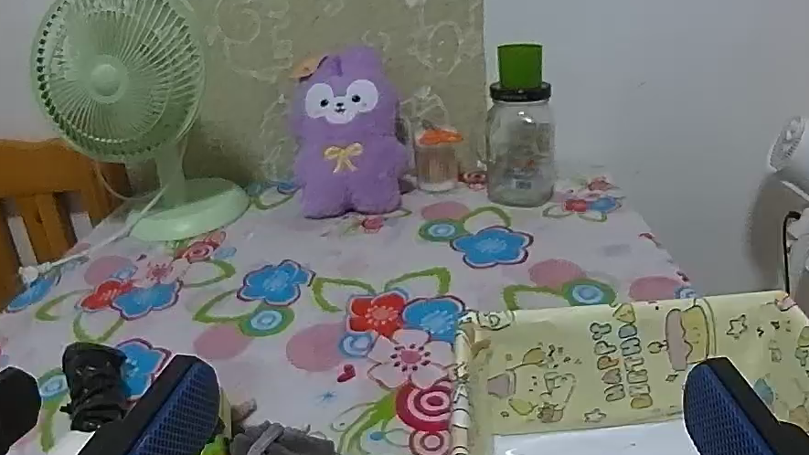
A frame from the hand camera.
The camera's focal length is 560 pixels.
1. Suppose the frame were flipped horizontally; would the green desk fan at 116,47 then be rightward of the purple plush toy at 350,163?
yes
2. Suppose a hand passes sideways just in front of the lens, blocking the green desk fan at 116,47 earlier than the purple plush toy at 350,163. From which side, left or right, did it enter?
left
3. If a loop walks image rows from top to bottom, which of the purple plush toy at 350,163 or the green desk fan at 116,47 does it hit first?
the green desk fan
